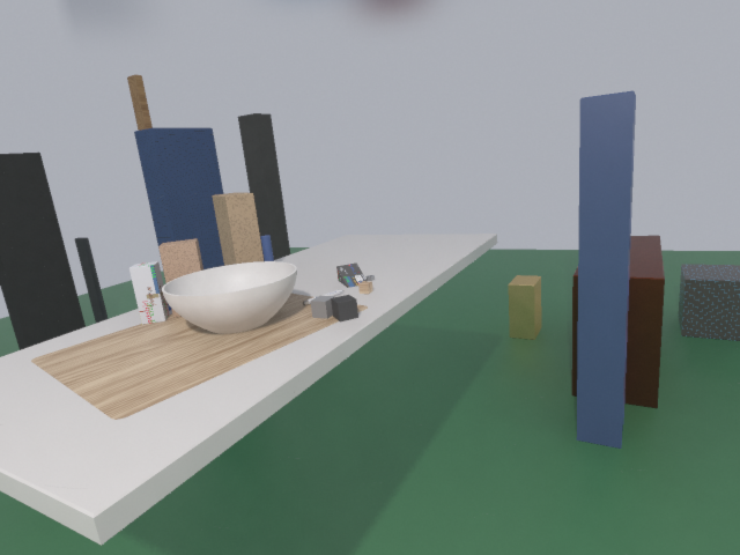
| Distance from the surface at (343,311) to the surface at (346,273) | 24.6 centimetres |
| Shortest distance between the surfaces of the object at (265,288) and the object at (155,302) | 4.7 centimetres |
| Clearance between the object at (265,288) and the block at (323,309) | 3.4 centimetres |
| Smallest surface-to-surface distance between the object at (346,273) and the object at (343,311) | 16.3 centimetres |
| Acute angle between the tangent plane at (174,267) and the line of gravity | 0° |
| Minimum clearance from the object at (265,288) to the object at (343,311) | 6.5 centimetres |
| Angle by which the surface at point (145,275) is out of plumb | 0° |
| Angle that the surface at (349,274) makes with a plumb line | 65° |
